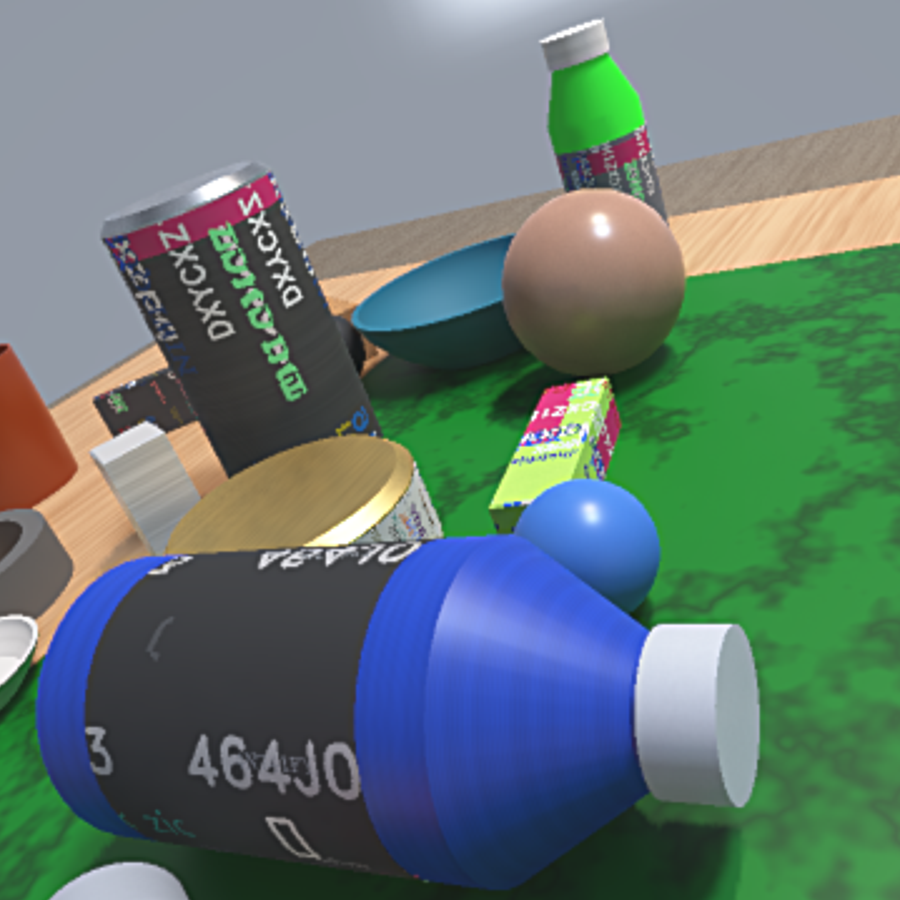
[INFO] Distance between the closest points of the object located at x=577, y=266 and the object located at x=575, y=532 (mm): 108
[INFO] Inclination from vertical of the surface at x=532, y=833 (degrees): 10
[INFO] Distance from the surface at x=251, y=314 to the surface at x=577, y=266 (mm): 118
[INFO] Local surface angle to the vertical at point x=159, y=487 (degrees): 0
